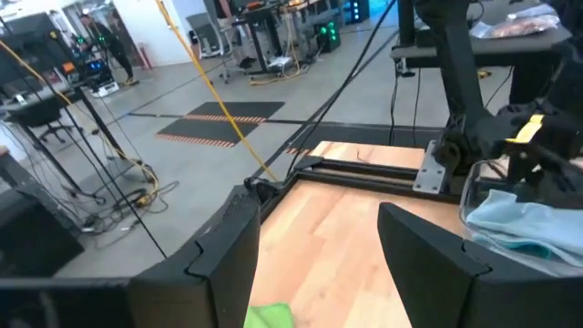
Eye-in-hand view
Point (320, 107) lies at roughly 3.2 m from the camera.
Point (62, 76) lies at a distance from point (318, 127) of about 2.2 m.
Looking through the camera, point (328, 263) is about 0.5 m away.
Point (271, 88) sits 4.1 m from the camera.
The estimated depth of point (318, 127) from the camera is 2.9 m.
